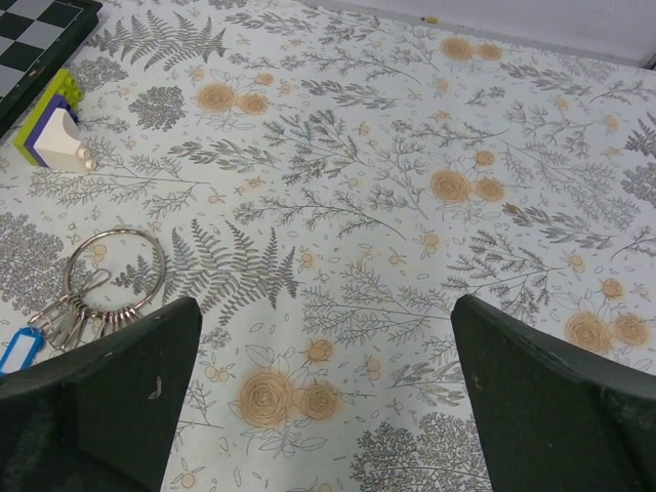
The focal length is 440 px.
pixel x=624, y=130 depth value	0.49 meters
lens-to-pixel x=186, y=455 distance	0.32 meters
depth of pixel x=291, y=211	0.42 meters
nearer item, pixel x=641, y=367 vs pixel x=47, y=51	pixel x=641, y=367
